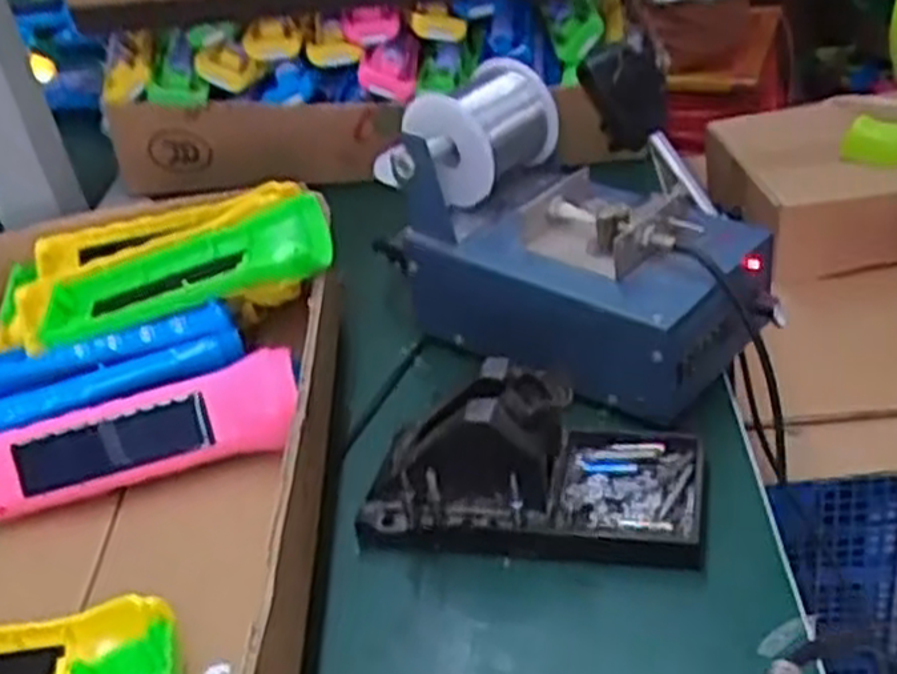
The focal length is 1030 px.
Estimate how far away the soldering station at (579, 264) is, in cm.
57.7
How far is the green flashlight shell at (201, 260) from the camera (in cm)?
53.4
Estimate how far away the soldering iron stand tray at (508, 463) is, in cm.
48.0
